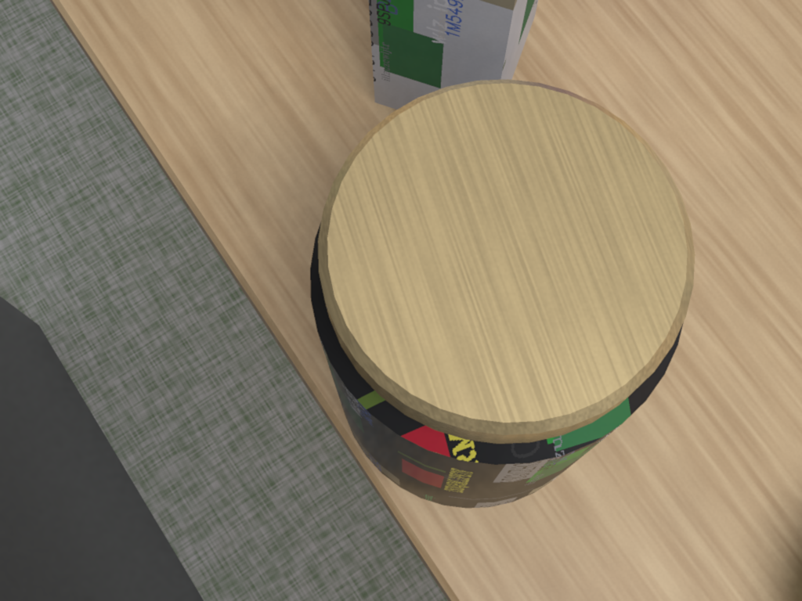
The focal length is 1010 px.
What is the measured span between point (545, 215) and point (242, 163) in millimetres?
167

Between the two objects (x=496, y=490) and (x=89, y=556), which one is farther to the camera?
(x=89, y=556)

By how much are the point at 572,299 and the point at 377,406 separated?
0.04 meters

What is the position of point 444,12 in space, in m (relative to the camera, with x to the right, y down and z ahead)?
(0.012, -0.080, 0.280)

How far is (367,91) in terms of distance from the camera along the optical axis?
0.35m

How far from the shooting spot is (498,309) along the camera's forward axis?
0.638 ft

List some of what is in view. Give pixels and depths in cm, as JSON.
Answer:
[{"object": "jar", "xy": [497, 286], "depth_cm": 19.6}]

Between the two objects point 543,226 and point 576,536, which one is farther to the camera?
point 576,536

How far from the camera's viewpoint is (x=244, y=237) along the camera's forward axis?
33.5 centimetres

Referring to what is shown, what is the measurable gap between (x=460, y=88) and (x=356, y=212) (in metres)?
0.03

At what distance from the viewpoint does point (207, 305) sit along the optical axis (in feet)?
3.75

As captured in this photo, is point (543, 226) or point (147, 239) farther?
point (147, 239)

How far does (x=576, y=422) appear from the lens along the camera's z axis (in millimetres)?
190

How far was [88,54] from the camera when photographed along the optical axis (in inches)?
14.06

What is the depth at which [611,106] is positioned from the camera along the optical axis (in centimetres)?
34.7

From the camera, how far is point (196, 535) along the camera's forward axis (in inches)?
42.13

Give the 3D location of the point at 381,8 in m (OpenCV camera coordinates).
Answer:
(-0.006, -0.084, 0.290)

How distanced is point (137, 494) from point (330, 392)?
0.81 metres
